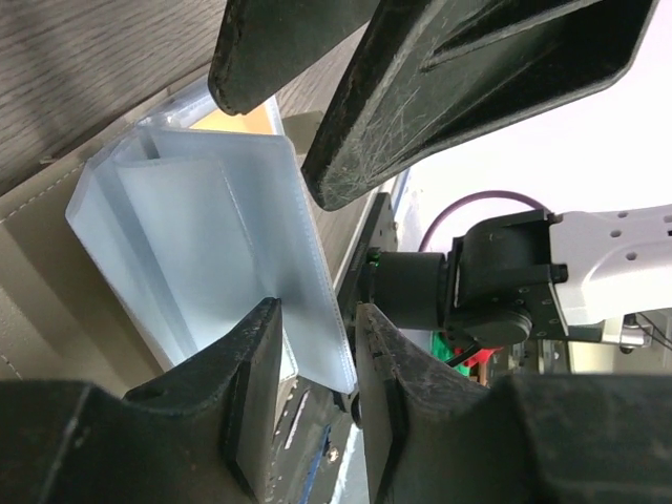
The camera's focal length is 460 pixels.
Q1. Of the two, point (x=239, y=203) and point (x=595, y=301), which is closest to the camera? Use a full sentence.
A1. Looking at point (x=239, y=203) and point (x=595, y=301), what sits nearer the lens is point (x=239, y=203).

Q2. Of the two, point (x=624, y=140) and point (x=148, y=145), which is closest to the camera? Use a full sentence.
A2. Looking at point (x=624, y=140) and point (x=148, y=145), what sits nearer the lens is point (x=148, y=145).

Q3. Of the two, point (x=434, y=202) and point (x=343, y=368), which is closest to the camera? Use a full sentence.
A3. Looking at point (x=434, y=202) and point (x=343, y=368), what sits nearer the lens is point (x=343, y=368).

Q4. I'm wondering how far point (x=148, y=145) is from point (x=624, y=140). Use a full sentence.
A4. From point (x=624, y=140) to point (x=148, y=145) it is 59.1 centimeters.

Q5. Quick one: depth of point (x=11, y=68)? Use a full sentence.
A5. Measured from the camera, point (x=11, y=68) is 10.9 centimeters away.

